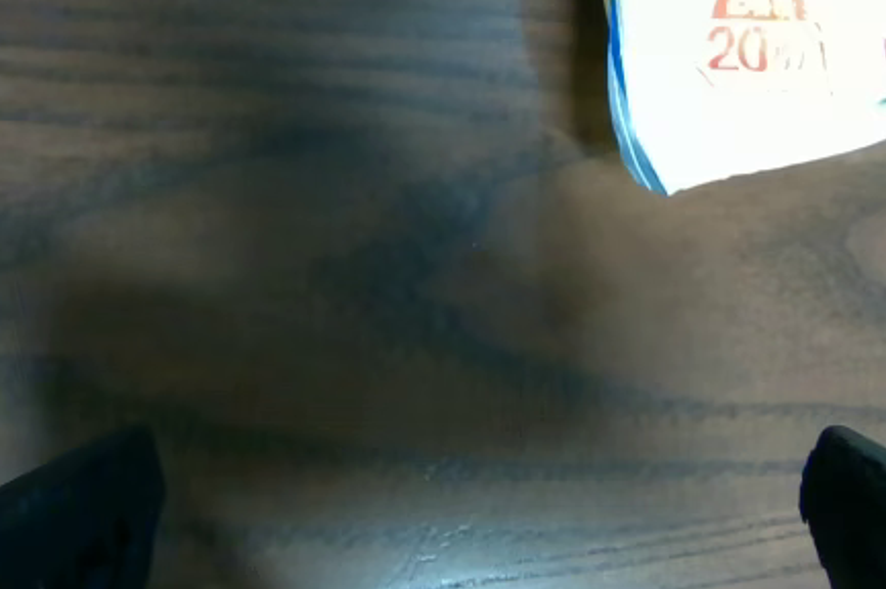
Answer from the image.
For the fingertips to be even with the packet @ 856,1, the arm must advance nine centimetres.
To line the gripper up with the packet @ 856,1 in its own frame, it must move five centimetres up.
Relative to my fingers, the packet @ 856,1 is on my right.
